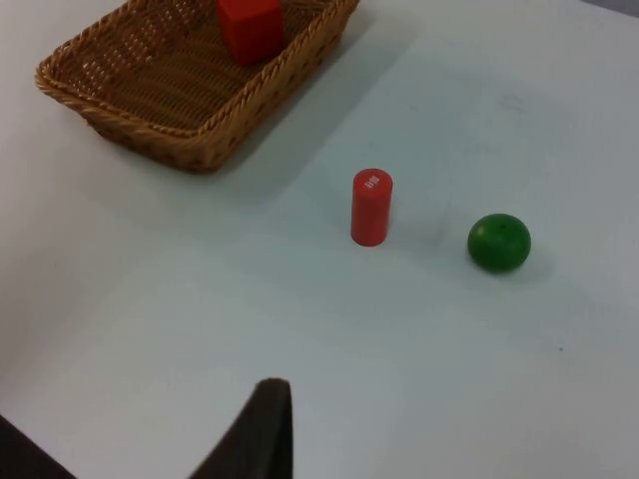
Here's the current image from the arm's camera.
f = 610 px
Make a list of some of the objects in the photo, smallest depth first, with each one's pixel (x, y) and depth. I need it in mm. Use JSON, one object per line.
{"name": "green ball", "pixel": [497, 242], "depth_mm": 428}
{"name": "red cylinder", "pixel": [372, 188], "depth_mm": 431}
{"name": "red cube", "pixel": [253, 31], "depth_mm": 558}
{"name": "brown wicker basket", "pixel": [159, 80], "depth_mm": 584}

